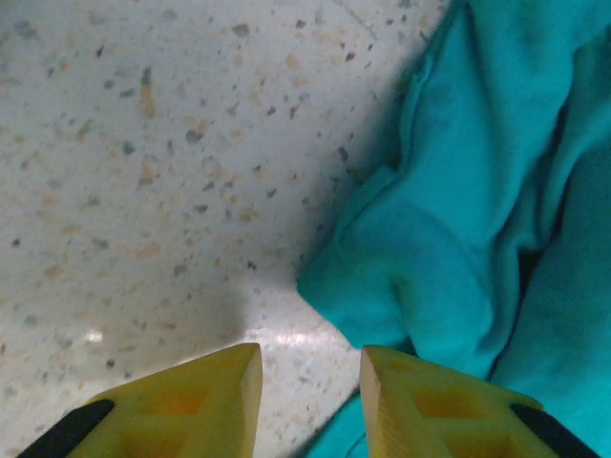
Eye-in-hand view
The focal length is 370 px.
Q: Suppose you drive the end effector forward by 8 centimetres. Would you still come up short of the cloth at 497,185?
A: nope
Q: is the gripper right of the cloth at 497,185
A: nope
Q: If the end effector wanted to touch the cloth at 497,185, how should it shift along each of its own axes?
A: right: 5.4 centimetres, up: 3.5 centimetres, forward: 3.5 centimetres
